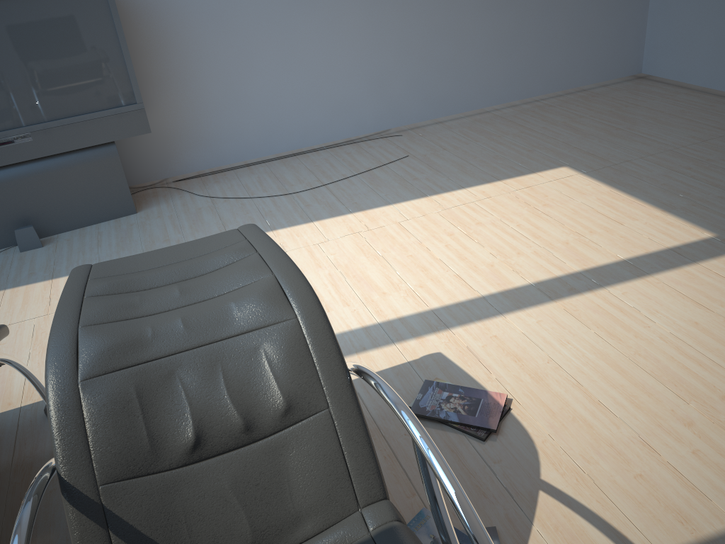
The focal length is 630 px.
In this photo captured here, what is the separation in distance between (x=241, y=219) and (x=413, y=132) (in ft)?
6.05

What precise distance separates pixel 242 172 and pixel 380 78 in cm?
132

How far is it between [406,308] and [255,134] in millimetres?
2482

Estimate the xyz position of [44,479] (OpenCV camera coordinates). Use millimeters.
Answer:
(-681, 443, 1344)

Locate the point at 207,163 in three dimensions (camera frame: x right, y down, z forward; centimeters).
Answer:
(-117, -82, 475)

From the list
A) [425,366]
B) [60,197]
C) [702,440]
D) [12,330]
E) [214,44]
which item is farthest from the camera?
[214,44]

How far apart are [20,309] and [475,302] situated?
2314 millimetres

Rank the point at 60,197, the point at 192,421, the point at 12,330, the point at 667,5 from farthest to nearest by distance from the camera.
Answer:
the point at 667,5
the point at 60,197
the point at 12,330
the point at 192,421

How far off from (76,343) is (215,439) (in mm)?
448

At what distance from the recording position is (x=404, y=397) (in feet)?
7.71

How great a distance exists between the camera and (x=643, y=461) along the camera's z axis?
77.5 inches

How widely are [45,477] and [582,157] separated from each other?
3.83 meters

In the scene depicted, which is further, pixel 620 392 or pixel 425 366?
pixel 425 366

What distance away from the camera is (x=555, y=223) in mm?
3454

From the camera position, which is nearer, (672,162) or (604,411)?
(604,411)

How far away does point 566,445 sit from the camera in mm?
2057

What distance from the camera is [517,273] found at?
3.03 m

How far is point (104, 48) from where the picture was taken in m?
3.81

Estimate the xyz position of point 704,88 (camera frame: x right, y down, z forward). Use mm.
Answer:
(2856, -1530, 5249)

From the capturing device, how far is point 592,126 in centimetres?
480

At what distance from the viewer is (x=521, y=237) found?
3.35m

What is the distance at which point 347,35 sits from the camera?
471cm

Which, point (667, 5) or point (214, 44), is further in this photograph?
point (667, 5)
